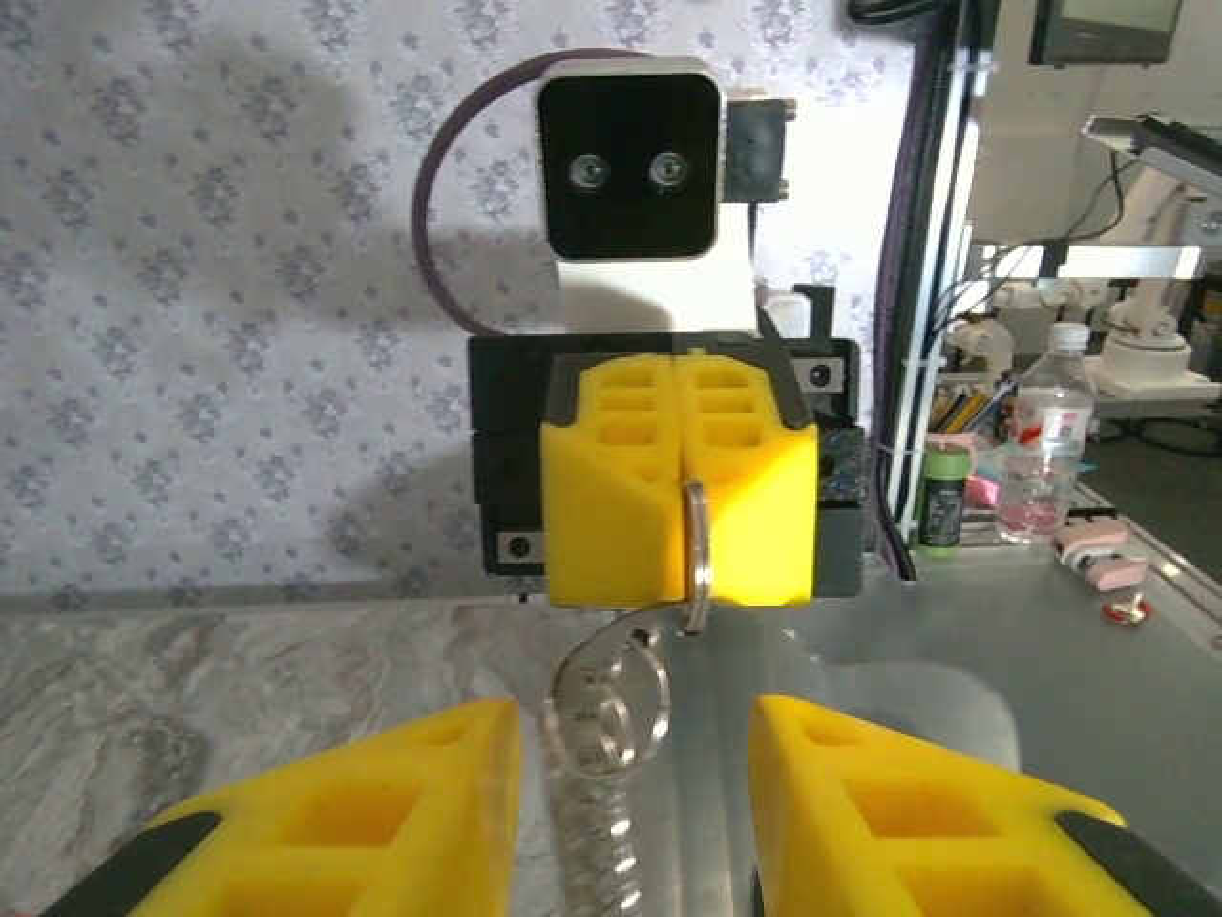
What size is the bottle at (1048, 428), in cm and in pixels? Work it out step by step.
Physical span ~ 22.6 cm
Opposite edges: (1024, 539), (1072, 323)
Span in the image = sqrt((1072 - 1024)**2 + (539 - 323)**2) = 221 px
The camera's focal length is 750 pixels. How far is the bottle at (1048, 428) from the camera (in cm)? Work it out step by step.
Depth = focal length * physical span / span in the image = 750 * 22.6 / 221 = 76.7 cm
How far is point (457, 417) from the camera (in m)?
0.709
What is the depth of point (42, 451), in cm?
69.5
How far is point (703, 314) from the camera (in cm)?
19.7
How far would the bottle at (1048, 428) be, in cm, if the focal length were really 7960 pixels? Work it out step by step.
Depth = focal length * physical span / span in the image = 7960 * 22.6 / 221 = 814.0 cm
